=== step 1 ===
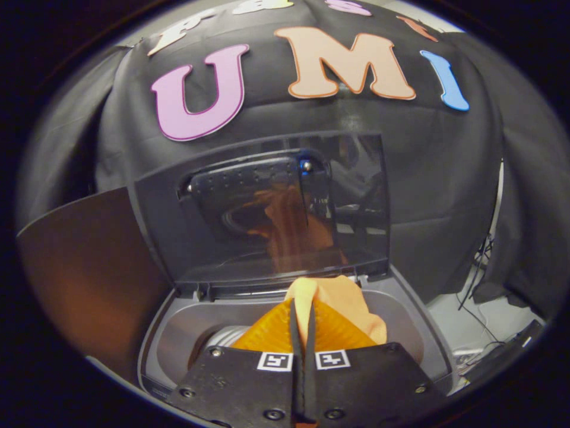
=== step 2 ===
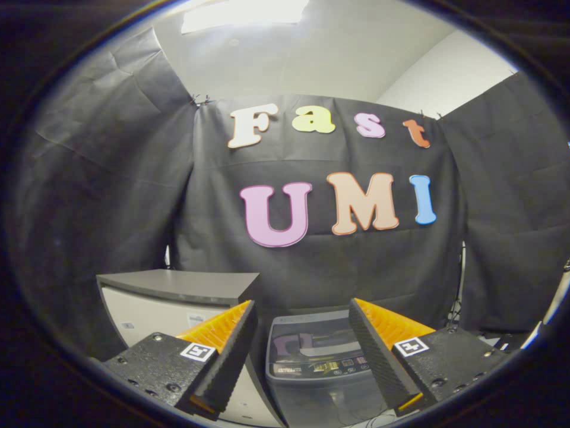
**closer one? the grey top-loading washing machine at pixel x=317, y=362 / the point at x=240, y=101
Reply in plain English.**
The grey top-loading washing machine at pixel x=317, y=362 is closer to the camera.

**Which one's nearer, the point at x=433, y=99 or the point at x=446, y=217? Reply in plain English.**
The point at x=446, y=217 is nearer.

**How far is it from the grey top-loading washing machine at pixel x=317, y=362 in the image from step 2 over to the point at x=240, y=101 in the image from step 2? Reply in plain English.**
Roughly 1.401 metres.

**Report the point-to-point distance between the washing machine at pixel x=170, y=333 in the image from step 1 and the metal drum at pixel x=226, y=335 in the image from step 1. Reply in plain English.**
~0.088 metres

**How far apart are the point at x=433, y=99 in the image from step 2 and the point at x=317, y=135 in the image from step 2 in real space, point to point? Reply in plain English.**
I'd say 1.303 metres.

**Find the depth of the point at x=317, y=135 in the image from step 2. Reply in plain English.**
0.918 metres or so.

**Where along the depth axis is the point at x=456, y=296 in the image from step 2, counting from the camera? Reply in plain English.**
It's roughly 0.769 metres from the lens.

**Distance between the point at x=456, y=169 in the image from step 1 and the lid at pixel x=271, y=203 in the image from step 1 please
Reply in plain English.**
roughly 0.565 metres

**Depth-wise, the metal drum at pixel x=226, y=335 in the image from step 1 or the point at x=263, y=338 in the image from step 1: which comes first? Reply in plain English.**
The point at x=263, y=338 in the image from step 1 is closer.

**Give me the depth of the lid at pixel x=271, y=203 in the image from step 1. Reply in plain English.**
Roughly 0.228 metres.

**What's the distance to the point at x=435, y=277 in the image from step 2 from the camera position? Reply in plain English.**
About 0.781 metres from the camera.

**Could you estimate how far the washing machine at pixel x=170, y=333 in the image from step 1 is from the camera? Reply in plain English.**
It's roughly 0.185 metres from the lens.

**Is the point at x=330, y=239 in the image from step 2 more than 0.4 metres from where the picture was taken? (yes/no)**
Yes

